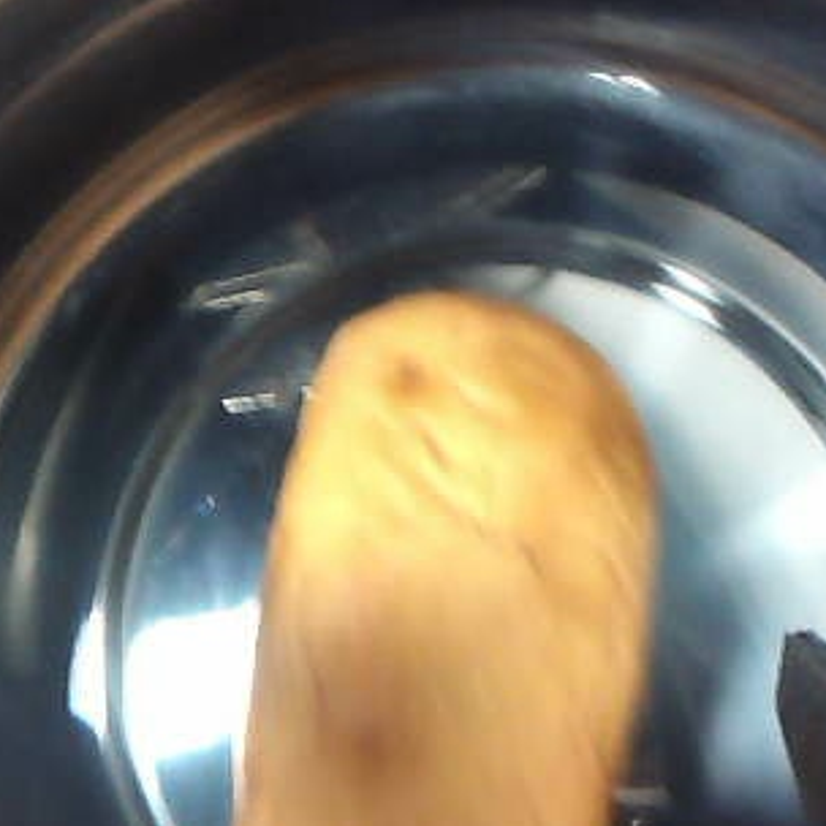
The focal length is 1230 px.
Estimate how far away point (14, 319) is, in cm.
18.9
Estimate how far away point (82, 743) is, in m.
0.21
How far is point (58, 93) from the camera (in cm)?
16.8
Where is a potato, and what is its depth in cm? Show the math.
Pixel: (452, 642)
Opposite edges: (260, 625), (644, 684)
Size in pixels = √((644 - 260)² + (684 - 625)²) = 389 px
Actual size ≈ 4.8 cm
Distance = focal length · actual size / size in pixels = 1230 · 4.8 / 389 = 15.2 cm
